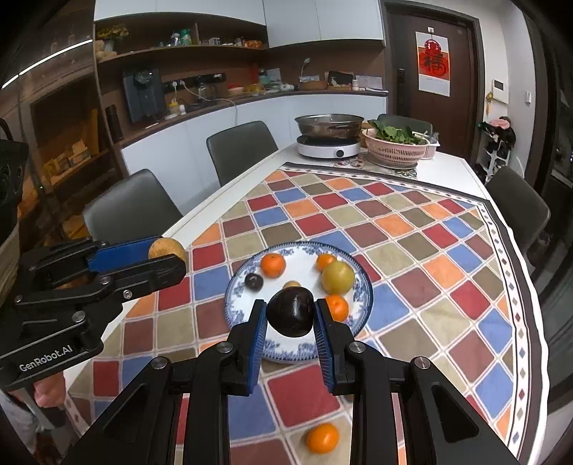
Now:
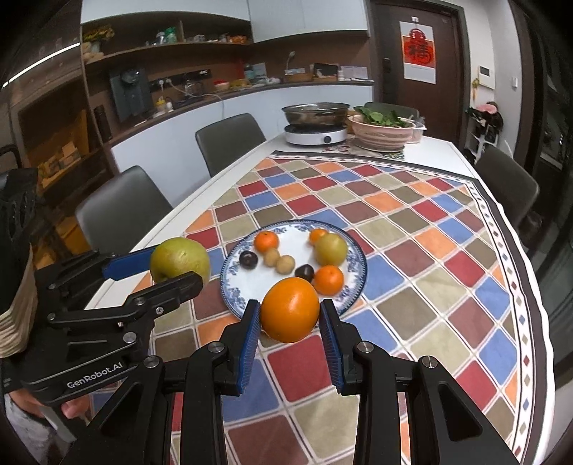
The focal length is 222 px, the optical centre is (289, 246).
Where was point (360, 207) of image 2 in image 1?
[370, 230]
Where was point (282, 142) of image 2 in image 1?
[293, 153]
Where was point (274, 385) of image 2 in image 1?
[272, 410]
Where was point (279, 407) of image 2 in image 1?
[276, 431]
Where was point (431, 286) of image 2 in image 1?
[435, 318]
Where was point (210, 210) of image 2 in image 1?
[218, 224]
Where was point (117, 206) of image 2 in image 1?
[125, 209]
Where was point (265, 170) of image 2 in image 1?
[275, 183]
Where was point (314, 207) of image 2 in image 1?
[323, 228]
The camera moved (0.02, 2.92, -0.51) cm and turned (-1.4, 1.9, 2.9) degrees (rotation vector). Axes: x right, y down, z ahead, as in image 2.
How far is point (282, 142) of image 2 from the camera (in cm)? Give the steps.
In image 1: (293, 153)
Lens distortion: too large to triangulate
Estimated depth ≈ 85.6 cm
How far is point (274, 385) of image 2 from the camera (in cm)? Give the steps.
In image 1: (272, 410)
Lens distortion: too large to triangulate
Estimated depth ≈ 21.1 cm
